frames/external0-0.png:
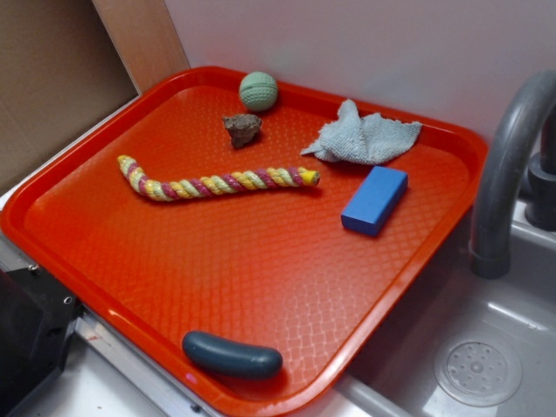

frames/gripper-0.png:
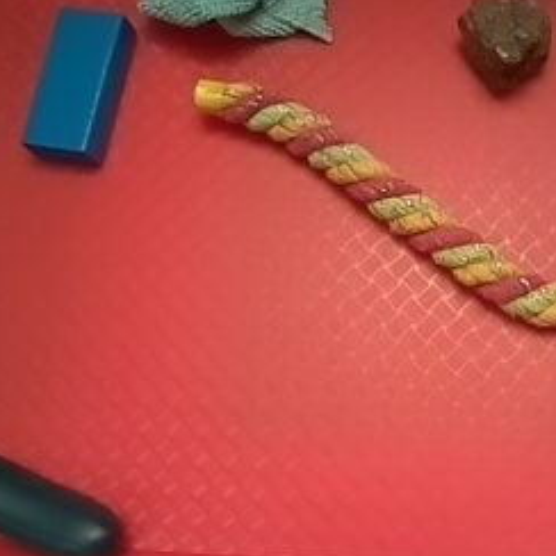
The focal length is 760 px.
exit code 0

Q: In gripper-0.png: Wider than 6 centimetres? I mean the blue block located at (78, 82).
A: No.
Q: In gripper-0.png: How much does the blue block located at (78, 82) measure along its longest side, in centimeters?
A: Around 7.0 centimetres.
